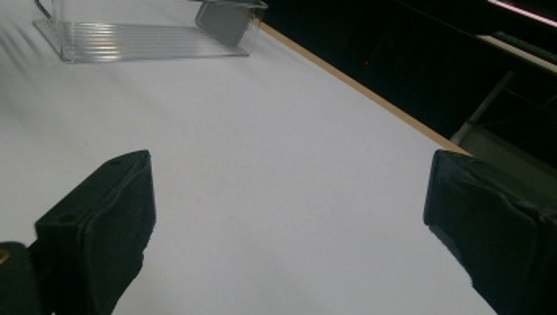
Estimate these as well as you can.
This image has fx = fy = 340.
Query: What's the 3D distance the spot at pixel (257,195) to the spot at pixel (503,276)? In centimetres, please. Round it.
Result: About 20 cm apart.
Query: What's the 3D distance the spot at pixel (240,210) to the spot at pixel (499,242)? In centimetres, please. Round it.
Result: About 18 cm apart.
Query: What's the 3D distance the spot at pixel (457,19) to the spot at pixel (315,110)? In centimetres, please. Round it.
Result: About 184 cm apart.
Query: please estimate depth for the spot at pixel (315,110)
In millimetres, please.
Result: The depth is 416 mm.
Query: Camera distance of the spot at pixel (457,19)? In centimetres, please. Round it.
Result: Close to 186 cm.
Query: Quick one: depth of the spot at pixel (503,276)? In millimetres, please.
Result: The camera is 76 mm from the spot at pixel (503,276).
